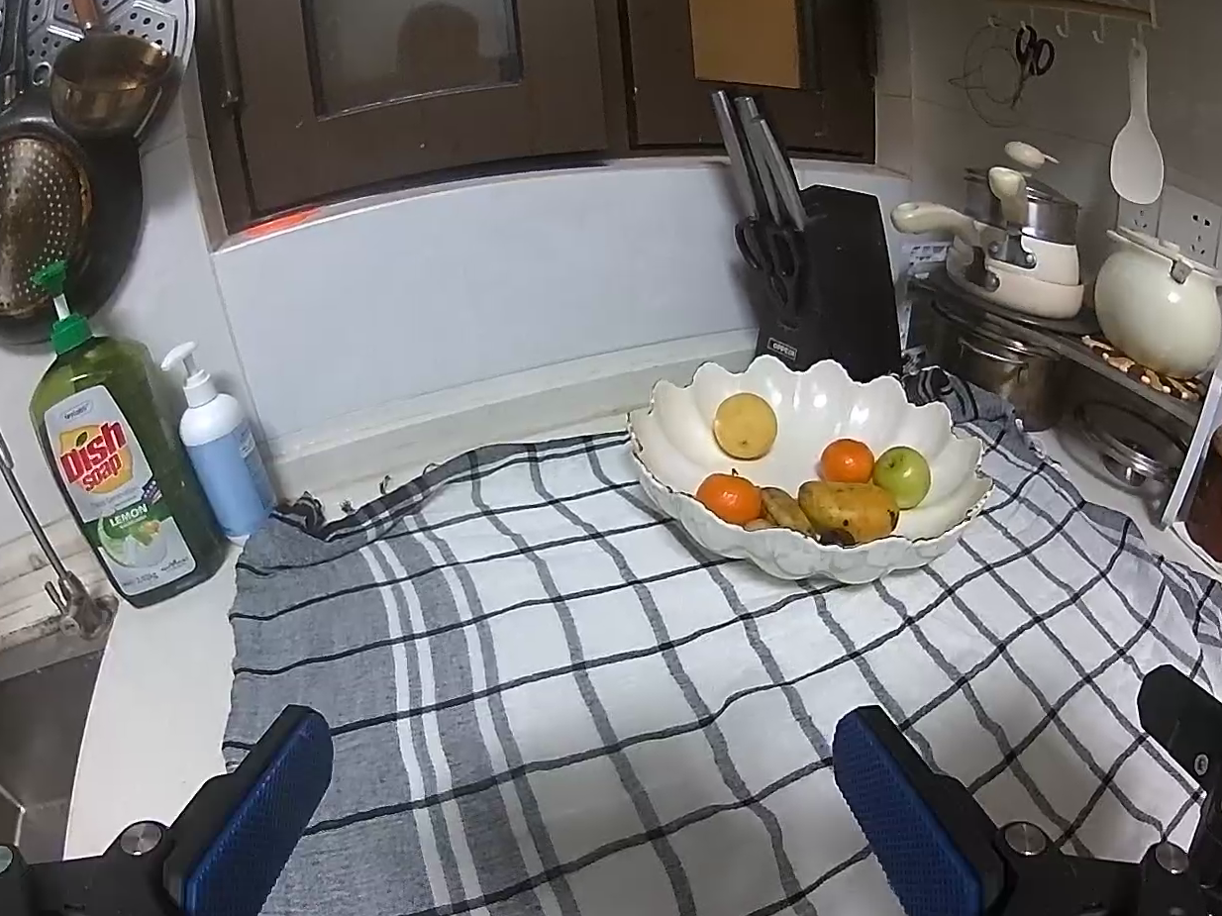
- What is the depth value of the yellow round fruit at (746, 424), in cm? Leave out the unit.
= 49.4
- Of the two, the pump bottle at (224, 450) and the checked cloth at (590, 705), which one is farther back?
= pump bottle
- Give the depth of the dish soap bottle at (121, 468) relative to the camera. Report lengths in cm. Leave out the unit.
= 36.8
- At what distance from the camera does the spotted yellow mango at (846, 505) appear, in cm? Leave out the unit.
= 40.3
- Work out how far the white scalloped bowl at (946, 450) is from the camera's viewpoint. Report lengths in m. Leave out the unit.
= 0.444
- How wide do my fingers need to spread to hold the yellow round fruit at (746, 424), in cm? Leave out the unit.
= 5.6
